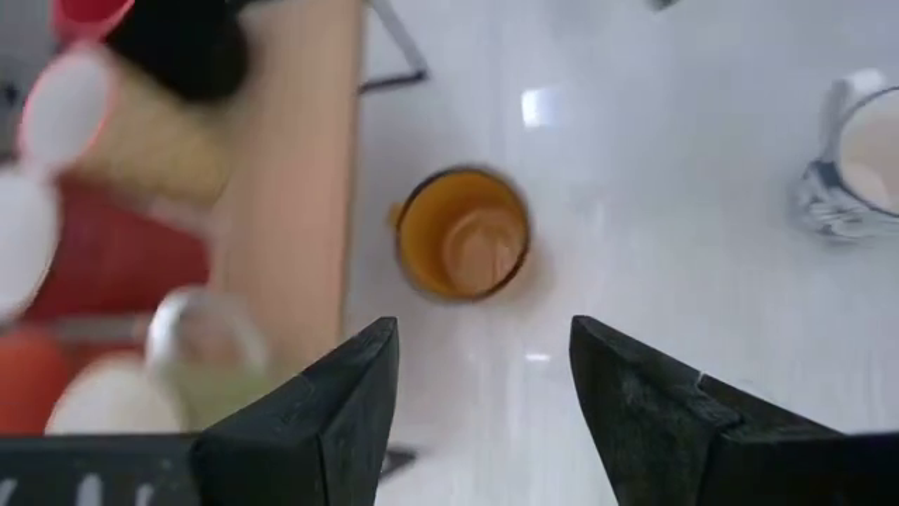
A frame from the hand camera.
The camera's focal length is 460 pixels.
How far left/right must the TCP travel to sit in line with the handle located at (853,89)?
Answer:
right by 322 millimeters
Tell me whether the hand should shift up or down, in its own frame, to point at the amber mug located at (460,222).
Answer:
down
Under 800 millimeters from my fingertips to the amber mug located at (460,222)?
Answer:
yes
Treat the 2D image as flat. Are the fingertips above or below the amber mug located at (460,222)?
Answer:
below
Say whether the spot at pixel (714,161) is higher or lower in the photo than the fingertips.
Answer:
higher
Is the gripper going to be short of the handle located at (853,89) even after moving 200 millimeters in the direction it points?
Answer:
yes
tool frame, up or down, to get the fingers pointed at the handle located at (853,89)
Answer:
up
